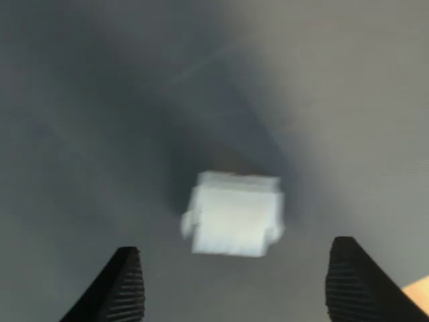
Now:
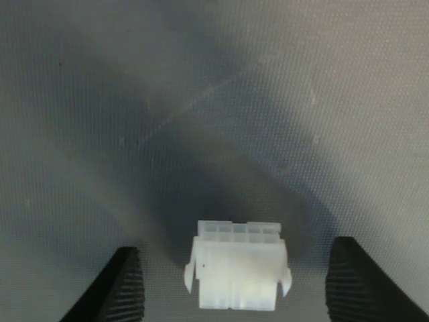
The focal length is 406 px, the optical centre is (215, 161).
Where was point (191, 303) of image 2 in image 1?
[184, 250]
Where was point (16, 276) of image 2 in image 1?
[22, 215]
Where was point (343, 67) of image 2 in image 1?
[340, 36]
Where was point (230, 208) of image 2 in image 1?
[228, 162]
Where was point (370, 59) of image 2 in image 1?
[363, 30]
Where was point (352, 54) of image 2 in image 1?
[348, 25]
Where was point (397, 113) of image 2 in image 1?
[382, 82]
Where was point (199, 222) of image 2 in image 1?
[199, 174]
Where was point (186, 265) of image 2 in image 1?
[183, 214]
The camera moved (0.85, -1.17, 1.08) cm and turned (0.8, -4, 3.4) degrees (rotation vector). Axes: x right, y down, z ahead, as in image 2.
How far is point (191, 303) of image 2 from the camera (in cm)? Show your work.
Same point in image 1: (184, 250)
Lens distortion: small
With the camera's turn undone = (184, 250) rotated by (-0.8, 4, -3.4) degrees = (218, 257)
Disparity in y = 257 - 303 = -46 px
Pixels from centre = 257 - 161 = 96 px
Depth = (focal length * move down - pixels from centre * move ahead) / disparity = (406 * (-1.17) - 96 * 1.08) / (-46) = (-475.02 - 103.68) / (-46) = -578.7 / (-46) = 12.6 cm
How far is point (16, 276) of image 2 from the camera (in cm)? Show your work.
Same point in image 1: (22, 215)
Lens distortion: small
With the camera's turn undone = (22, 215) rotated by (-0.8, 4, -3.4) degrees = (59, 229)
Disparity in y = 229 - 276 = -47 px
Pixels from centre = 229 - 161 = 68 px
Depth = (focal length * move down - pixels from centre * move ahead) / disparity = (406 * (-1.17) - 68 * 1.08) / (-47) = (-475.02 - 73.44) / (-47) = -548.46 / (-47) = 11.7 cm
